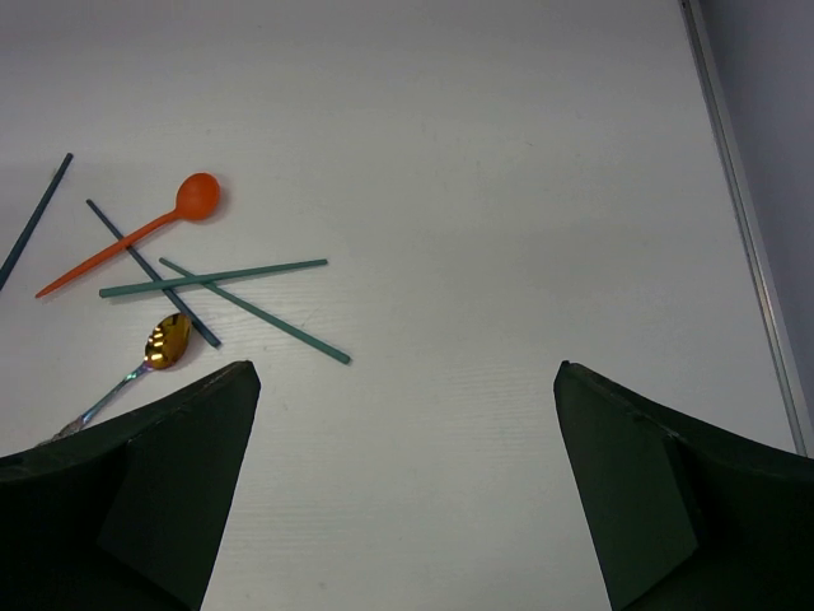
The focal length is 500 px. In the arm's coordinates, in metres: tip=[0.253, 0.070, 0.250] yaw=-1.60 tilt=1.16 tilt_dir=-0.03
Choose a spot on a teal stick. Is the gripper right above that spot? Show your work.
Teal stick: pixel (238, 302)
Going straight down, the gripper lands at: (403, 426)
Gap right in the picture ≈ -0.137 m
Gap up in the picture ≈ 0.100 m
Picture right, in the arm's axes = (cos(yaw), sin(yaw)) = (cos(-1.60), sin(-1.60)) = (-0.029, -1.000)
Picture up, in the arm's axes = (-sin(yaw), cos(yaw)) = (1.000, -0.029)
Move = gap right × picture right + gap up × picture up = -0.137 × (-0.029, -1.000) + 0.100 × (1.000, -0.029) = (0.104, 0.134) m
Target = tip + move = (0.253, 0.070) + (0.104, 0.134) = (0.357, 0.204) m
Distance to move = √(0.104² + 0.134²) = 0.170 m
Lined up (within 0.02 m)? 0.170 ≥ 0.02, so no
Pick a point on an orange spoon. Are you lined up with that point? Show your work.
Orange spoon: pixel (196, 200)
Going straight down, the gripper lands at: (403, 426)
Gap right in the picture ≈ -0.178 m
Gap up in the picture ≈ 0.186 m
Picture right, in the arm's axes = (cos(yaw), sin(yaw)) = (cos(-1.60), sin(-1.60)) = (-0.029, -1.000)
Picture up, in the arm's axes = (-sin(yaw), cos(yaw)) = (1.000, -0.029)
Move = gap right × picture right + gap up × picture up = -0.178 × (-0.029, -1.000) + 0.186 × (1.000, -0.029) = (0.191, 0.173) m
Target = tip + move = (0.253, 0.070) + (0.191, 0.173) = (0.444, 0.243) m
Distance to move = √(0.191² + 0.173²) = 0.258 m
Lined up (within 0.02 m)? 0.258 ≥ 0.02, so no
